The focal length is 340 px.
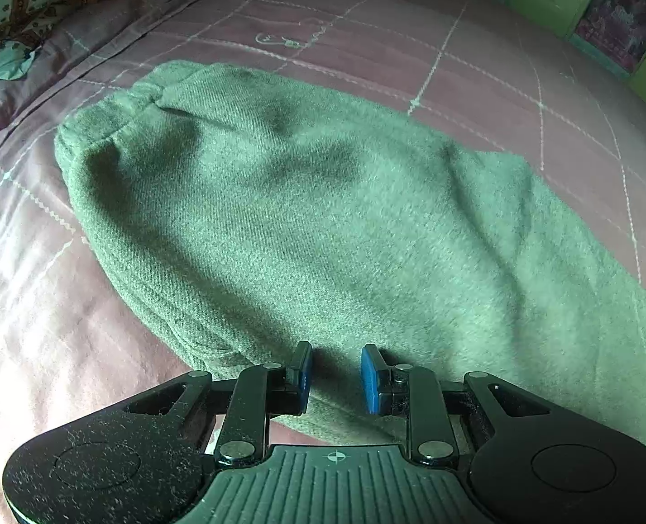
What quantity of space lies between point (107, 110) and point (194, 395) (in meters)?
0.213

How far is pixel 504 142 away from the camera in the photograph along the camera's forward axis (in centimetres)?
30.1

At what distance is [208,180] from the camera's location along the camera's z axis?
18.9cm

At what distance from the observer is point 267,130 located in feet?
0.661

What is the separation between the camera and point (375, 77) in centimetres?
32.8

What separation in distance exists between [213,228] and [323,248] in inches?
2.41

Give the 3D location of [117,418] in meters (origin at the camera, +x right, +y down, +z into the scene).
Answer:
(-0.049, 0.037, 0.063)

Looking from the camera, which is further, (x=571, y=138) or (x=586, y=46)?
(x=586, y=46)

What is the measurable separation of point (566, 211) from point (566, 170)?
0.098m

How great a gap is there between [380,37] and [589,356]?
1.425ft

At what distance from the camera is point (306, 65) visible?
329 millimetres

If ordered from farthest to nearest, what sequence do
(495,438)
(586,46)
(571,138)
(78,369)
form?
1. (586,46)
2. (571,138)
3. (78,369)
4. (495,438)

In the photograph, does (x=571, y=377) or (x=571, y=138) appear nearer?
(x=571, y=377)

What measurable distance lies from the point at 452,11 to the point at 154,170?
28.32 inches

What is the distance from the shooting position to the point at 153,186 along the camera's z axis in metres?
0.177

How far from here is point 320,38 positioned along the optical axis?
0.364m

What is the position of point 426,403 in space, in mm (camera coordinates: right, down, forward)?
(26, 36, 79)

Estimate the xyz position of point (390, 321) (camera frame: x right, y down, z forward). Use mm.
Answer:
(35, 31, 174)

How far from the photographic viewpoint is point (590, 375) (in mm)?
174

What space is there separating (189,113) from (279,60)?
184 mm

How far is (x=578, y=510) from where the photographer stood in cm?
3.3

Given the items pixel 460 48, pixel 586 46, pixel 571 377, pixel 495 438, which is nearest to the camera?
pixel 495 438

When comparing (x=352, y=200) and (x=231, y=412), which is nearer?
(x=231, y=412)
